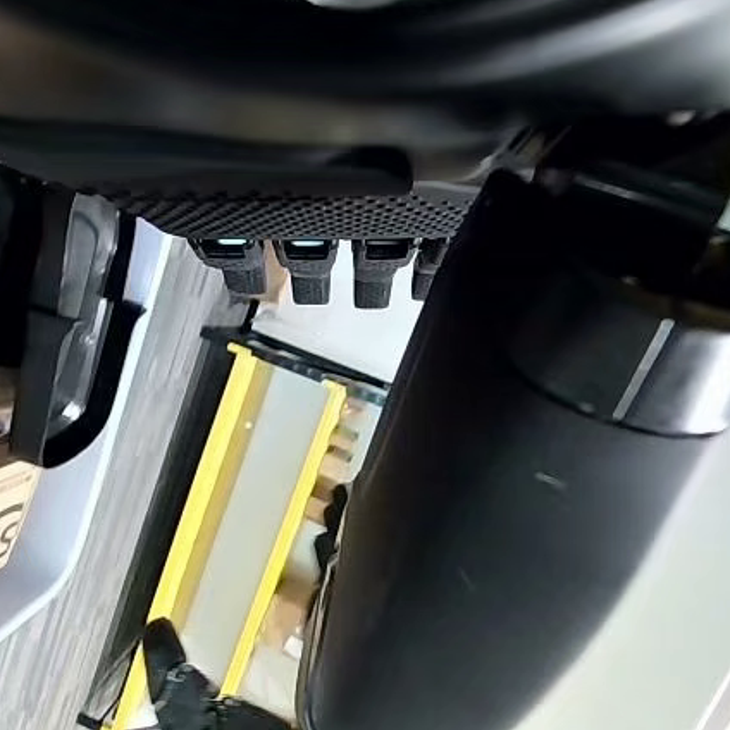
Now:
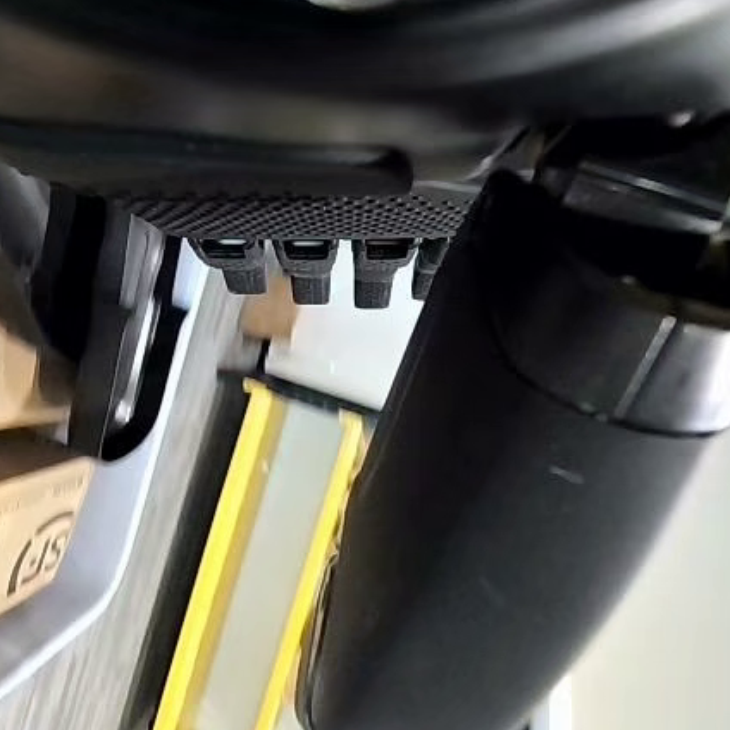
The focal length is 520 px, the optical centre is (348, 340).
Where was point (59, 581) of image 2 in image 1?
[10, 568]
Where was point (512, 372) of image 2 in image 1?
on the gripper
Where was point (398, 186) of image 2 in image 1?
on the gripper
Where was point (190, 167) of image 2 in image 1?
on the gripper
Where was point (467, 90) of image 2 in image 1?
on the gripper
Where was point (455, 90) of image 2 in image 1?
on the gripper
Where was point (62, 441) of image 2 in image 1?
[10, 437]
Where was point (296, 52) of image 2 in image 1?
on the gripper
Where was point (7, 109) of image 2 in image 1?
on the gripper
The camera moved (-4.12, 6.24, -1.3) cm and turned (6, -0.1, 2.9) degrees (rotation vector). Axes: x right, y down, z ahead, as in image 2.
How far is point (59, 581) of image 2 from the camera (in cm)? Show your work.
Same point in image 1: (10, 568)
Lens distortion: small
Corrected for the turn = (10, 568) rotated by (-6, 0.1, -2.9) degrees = (6, 654)
Shift in y = 654 - 581 = 73 px
Pixels from centre = 654 - 340 = 314 px
Depth = (focal length * move down - pixels from centre * move ahead) / shift = (520 * 6.24 - 314 * (-1.3)) / 73 = (3244.8 - (-408.2)) / 73 = 3653 / 73 = 50.0 cm
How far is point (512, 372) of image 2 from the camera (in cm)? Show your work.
Same point in image 1: it moves with the camera, so can't triangulate
Depth by eye: about 6.5 cm
